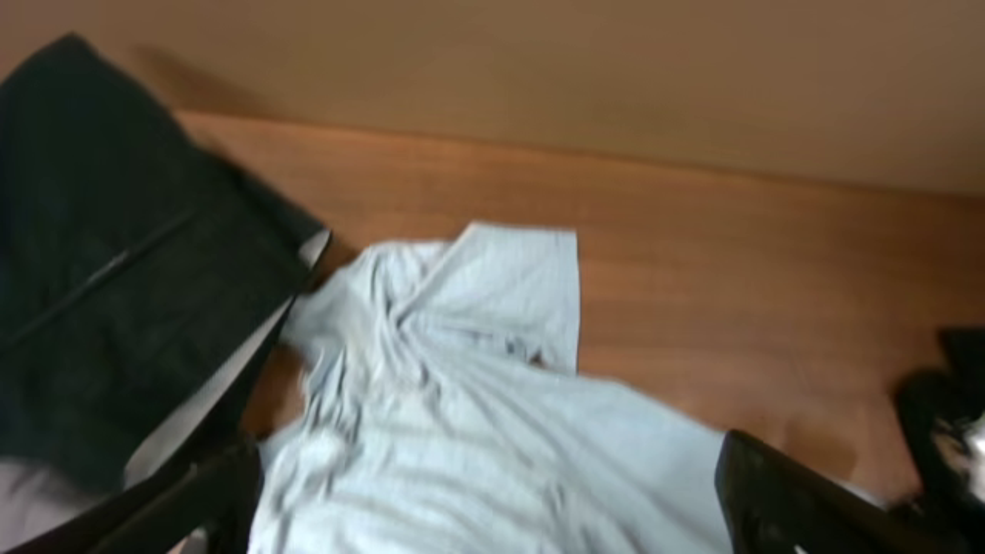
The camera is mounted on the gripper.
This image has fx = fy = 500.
<question>Where's the grey garment at pixel (459,448) relative to the claw, left or right?
[1] right
[2] left</question>
<answer>2</answer>
<question>The black garment at pixel (151,266) — depth?
[1] 340 mm
[2] 232 mm</question>
<answer>1</answer>
<question>Relative to where the hand is now, is the black garment at pixel (151,266) left or right?
[1] right
[2] left</question>
<answer>2</answer>
<question>If we only count the gripper's forward direction, how far is the grey garment at pixel (459,448) from the fingertips?
[1] 255 mm
[2] 182 mm</question>
<answer>1</answer>
